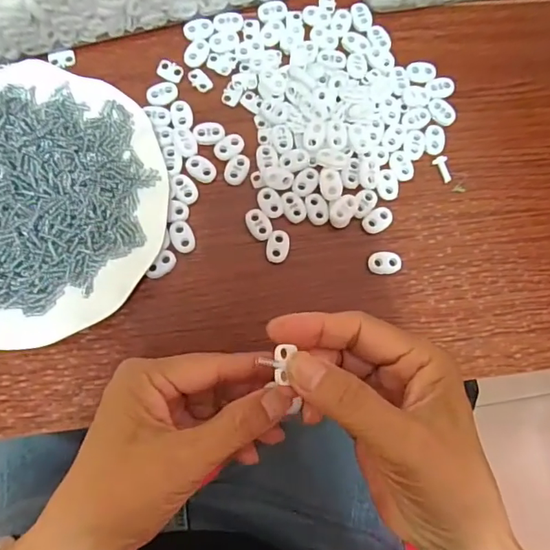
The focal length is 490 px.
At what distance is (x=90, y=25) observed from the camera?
13.48 inches

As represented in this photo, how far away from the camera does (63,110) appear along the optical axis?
0.329m

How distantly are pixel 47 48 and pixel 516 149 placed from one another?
0.352 m

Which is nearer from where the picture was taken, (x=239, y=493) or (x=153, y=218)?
(x=153, y=218)

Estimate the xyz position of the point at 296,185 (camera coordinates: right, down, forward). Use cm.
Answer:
(1.5, -6.3, 34.7)

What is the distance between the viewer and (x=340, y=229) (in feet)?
1.141

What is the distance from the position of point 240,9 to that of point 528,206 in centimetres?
26.1

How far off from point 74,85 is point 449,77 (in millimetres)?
272

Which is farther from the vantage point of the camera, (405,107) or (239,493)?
(239,493)

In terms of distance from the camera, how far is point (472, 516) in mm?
209

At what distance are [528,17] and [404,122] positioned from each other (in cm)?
14.5

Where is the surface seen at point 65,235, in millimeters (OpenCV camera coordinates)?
(-136, -25, 318)

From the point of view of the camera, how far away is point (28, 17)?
0.320 metres

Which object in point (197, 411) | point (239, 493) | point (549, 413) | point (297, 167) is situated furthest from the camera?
point (549, 413)

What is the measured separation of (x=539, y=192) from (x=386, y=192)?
119 millimetres

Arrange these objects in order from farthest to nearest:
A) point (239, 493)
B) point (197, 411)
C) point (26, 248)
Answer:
point (239, 493) > point (26, 248) > point (197, 411)

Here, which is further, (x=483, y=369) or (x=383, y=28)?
(x=383, y=28)

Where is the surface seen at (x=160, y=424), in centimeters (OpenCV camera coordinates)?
(-5.4, 7.0, 23.1)

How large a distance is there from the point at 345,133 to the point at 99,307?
0.206 meters

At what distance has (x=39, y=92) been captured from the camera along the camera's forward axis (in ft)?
1.085

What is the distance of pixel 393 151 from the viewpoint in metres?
0.358

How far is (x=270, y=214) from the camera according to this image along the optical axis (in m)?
0.343

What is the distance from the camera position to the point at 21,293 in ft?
1.007
